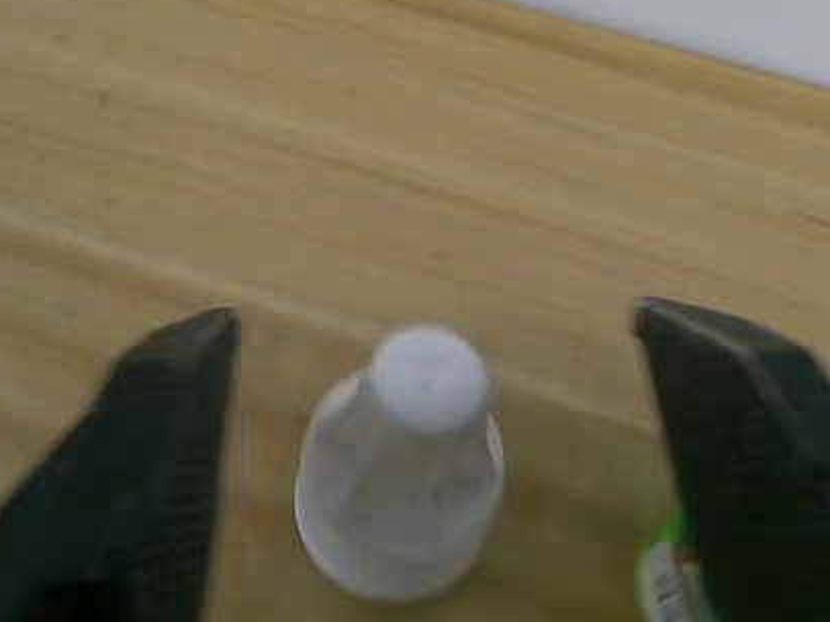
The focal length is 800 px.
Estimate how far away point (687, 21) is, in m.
0.205
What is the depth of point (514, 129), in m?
0.185
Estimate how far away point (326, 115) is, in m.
0.178
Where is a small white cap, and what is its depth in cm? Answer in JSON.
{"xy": [430, 379], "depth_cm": 9.0}
